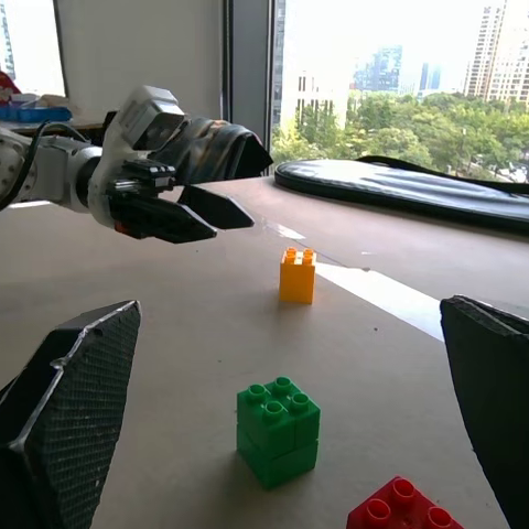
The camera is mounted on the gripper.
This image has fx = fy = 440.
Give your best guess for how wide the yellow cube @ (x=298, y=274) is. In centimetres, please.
about 3.0 cm
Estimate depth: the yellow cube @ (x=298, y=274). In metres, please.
about 0.388 m
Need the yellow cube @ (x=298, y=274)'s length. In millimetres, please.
about 47 mm
